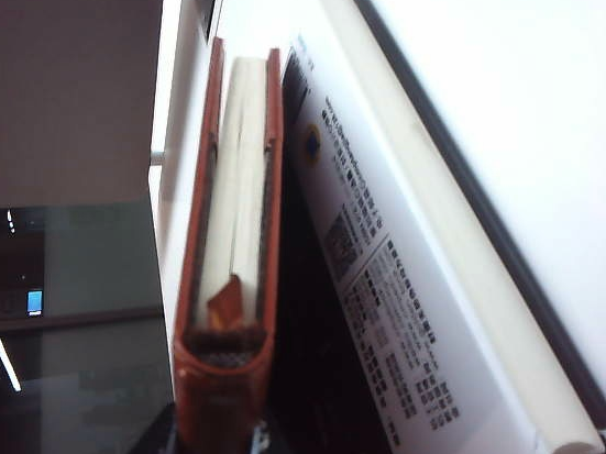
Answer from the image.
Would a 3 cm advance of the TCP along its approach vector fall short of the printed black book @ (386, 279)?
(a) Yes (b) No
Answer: (a) Yes
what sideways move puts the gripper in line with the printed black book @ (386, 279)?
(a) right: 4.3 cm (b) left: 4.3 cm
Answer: (a) right: 4.3 cm
